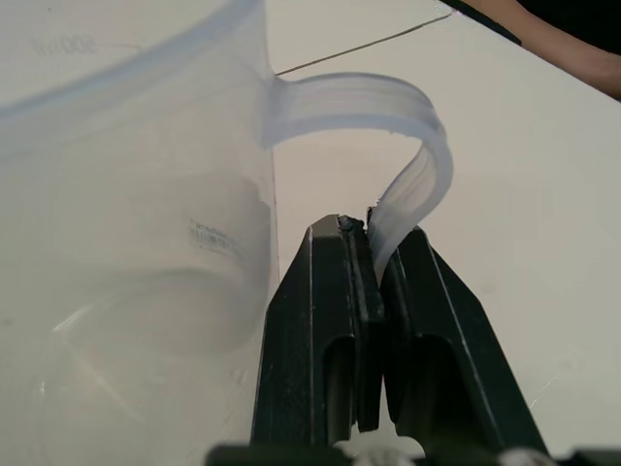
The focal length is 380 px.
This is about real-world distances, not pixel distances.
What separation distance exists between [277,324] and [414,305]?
0.021m

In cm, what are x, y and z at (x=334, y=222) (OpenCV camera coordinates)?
(0.4, -0.1, 7.2)

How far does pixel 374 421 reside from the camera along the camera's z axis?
0.064 metres

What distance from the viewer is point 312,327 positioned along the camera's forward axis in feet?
0.182

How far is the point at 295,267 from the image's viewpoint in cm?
6.5

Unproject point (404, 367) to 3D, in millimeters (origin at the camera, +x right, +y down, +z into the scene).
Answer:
(14, 21, 57)

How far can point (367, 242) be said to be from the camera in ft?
0.228

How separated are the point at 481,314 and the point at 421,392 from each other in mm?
15

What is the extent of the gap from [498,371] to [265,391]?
0.108 feet

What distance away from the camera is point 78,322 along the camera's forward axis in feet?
0.425

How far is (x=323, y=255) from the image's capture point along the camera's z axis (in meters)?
0.065

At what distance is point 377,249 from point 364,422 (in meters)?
0.030

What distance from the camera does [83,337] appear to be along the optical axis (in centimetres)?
12.7

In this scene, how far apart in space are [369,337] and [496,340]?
0.019m

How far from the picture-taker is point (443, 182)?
0.070 metres

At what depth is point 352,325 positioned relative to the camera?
0.184 ft

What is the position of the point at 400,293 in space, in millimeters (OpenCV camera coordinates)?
(14, 10, 60)
